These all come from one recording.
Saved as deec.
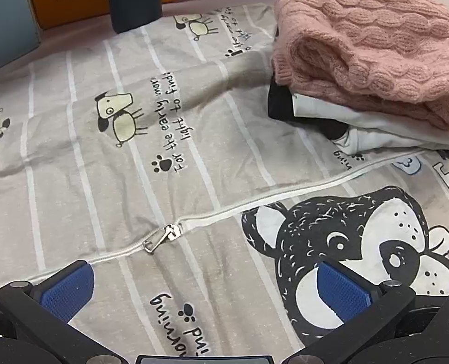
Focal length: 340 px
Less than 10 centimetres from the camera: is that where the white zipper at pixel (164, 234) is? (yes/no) No.
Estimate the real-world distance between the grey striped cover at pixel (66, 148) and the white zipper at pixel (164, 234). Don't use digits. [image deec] Eleven centimetres.
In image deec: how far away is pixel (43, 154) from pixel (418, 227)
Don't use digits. Thirty centimetres.
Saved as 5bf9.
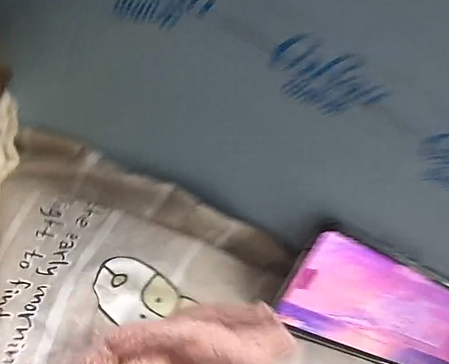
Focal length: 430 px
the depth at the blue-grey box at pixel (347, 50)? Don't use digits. Eighteen centimetres.
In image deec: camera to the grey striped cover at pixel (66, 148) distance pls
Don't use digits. Twenty-six centimetres.
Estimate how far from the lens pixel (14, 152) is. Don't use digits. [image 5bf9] Twenty-one centimetres.
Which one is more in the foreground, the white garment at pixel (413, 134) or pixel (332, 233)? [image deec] Pixel (332, 233).
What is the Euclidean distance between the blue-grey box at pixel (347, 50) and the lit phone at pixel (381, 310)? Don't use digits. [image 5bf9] Seventeen centimetres.
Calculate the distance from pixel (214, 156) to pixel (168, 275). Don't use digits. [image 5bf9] Seven centimetres.
